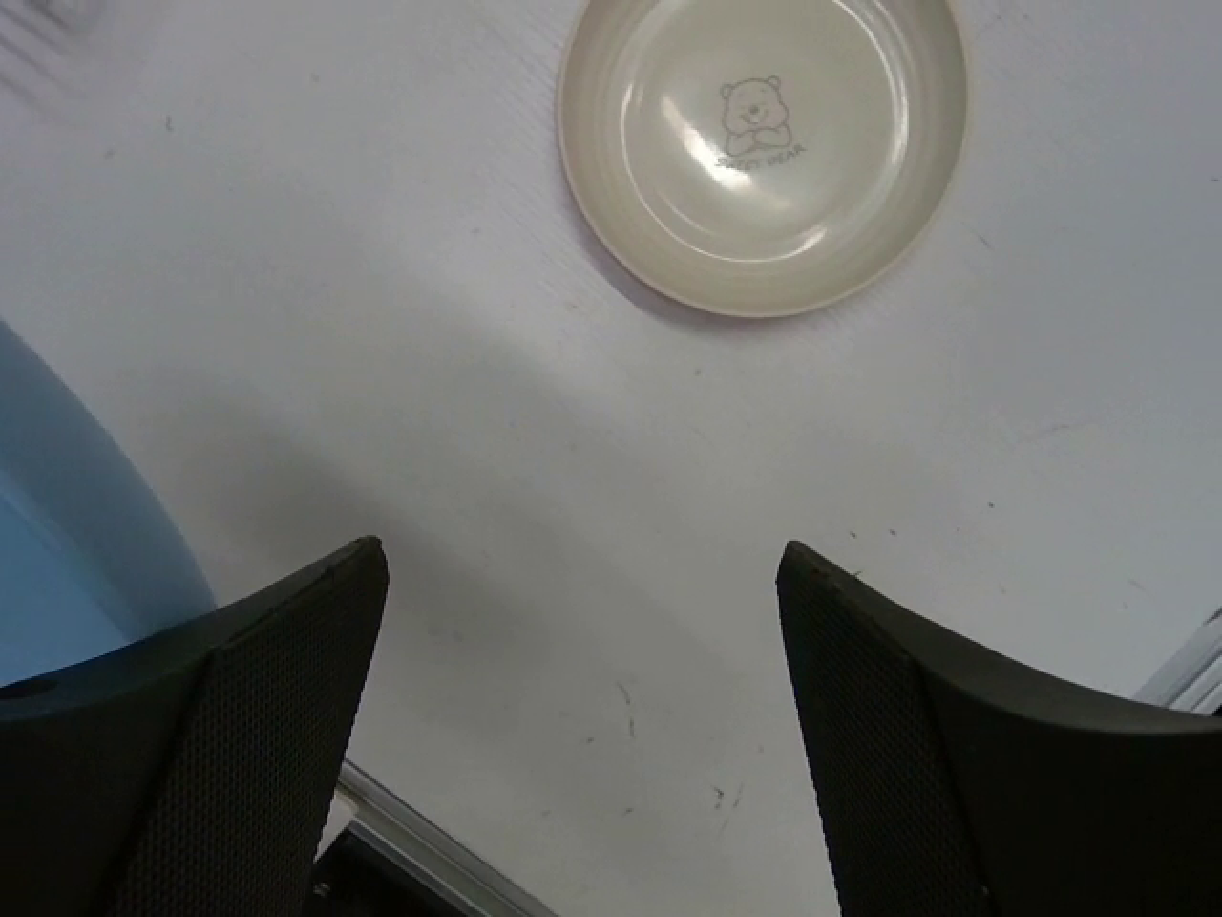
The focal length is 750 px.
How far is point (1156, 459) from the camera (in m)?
0.412
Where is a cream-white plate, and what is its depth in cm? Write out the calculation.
Location: (760, 148)
Edge pixels: (564, 158), (957, 158)
Size in pixels = 957 - 564 = 393 px
Real size ~ 19.8 cm
Depth = focal length * real size / size in pixels = 750 * 19.8 / 393 = 37.8 cm
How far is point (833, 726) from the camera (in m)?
0.111
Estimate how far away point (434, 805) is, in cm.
45.8
